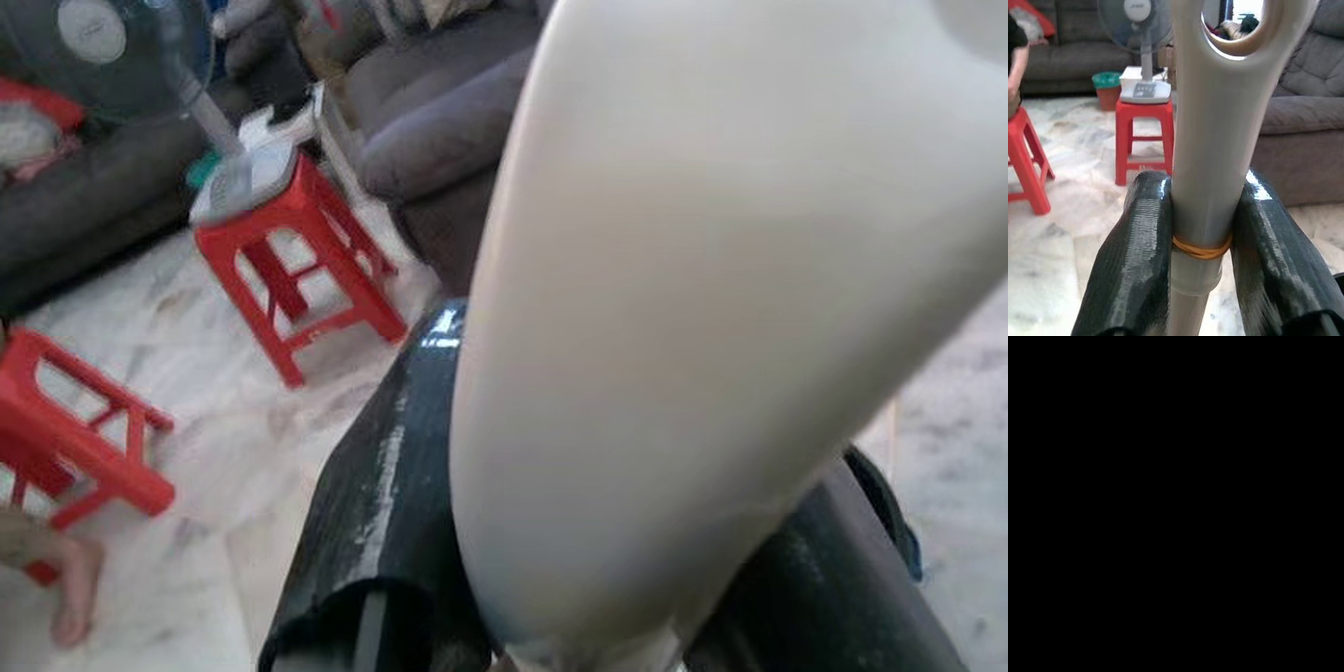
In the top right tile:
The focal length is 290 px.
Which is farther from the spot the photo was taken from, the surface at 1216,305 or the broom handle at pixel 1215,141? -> The surface at 1216,305
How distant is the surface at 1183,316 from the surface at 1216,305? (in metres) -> 0.875 metres
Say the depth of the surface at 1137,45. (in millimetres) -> 1120 millimetres
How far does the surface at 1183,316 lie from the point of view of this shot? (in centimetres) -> 11.6 centimetres
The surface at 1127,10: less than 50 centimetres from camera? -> No
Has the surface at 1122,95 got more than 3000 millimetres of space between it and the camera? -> No
